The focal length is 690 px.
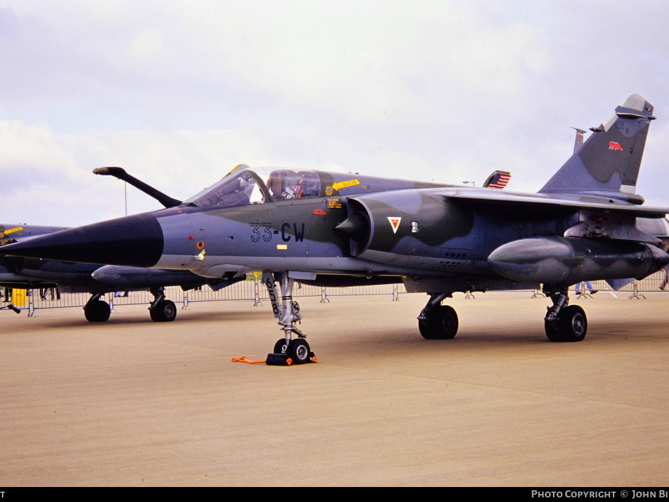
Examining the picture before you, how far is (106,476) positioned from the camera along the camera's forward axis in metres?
3.76

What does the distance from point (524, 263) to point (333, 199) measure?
105 inches

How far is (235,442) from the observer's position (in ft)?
14.8

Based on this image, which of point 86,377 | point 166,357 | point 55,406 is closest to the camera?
point 55,406

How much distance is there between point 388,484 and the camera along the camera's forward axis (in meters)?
3.52

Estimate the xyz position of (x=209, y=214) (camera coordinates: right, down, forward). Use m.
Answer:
(-1.50, -0.44, 8.22)

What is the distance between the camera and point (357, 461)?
13.0ft

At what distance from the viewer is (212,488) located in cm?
348

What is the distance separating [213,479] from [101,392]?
343cm

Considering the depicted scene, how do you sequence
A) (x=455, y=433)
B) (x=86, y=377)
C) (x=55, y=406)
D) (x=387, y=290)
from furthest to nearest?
1. (x=387, y=290)
2. (x=86, y=377)
3. (x=55, y=406)
4. (x=455, y=433)

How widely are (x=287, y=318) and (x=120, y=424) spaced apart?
345 centimetres

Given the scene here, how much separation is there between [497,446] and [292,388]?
2731mm

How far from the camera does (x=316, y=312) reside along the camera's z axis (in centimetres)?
1946

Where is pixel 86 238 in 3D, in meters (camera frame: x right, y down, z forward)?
(-2.69, -0.14, 7.36)

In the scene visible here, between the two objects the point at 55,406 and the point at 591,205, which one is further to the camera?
the point at 591,205

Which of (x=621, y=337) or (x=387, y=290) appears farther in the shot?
(x=387, y=290)

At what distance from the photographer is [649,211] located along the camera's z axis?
1015 centimetres

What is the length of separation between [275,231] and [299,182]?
839 millimetres

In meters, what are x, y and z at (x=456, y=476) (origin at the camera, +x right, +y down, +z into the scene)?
(0.65, 1.19, 3.66)

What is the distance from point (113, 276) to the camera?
16.5 metres

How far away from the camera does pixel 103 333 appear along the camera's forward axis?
45.8 feet

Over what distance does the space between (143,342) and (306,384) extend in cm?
588

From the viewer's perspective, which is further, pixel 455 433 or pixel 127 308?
pixel 127 308
